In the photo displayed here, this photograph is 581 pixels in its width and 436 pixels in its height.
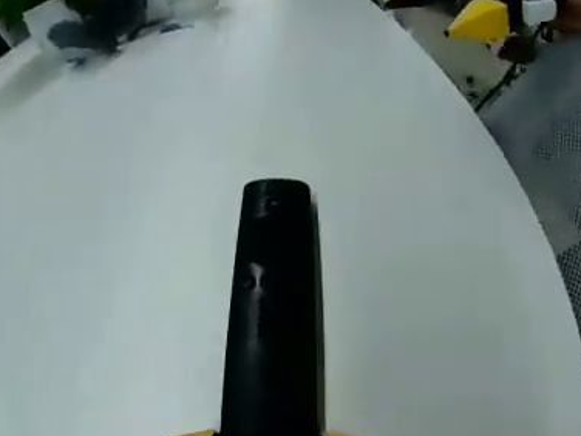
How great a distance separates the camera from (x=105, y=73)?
13.76 inches

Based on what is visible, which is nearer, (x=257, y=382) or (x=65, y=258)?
(x=257, y=382)

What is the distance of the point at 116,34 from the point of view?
410 millimetres

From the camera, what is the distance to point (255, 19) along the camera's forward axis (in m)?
0.459

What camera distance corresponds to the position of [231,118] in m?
0.257

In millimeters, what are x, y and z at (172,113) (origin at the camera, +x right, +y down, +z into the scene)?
(-102, -95, 267)

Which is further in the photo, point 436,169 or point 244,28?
point 244,28

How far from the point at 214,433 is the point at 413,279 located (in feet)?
0.413

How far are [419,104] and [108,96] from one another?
0.319m

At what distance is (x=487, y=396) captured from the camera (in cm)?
12.3

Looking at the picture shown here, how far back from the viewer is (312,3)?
542 millimetres

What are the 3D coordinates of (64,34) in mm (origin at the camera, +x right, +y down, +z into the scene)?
(-313, -283, 334)

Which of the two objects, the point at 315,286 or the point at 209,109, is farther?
the point at 209,109

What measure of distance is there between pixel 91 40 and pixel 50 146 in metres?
0.227

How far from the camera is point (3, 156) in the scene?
252mm

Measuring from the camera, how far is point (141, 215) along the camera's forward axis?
191mm

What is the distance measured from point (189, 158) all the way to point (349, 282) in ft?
0.464

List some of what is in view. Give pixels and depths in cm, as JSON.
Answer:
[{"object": "white table", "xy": [40, 260], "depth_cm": 16.9}, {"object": "long black remote control", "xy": [269, 322], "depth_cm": 12.7}]
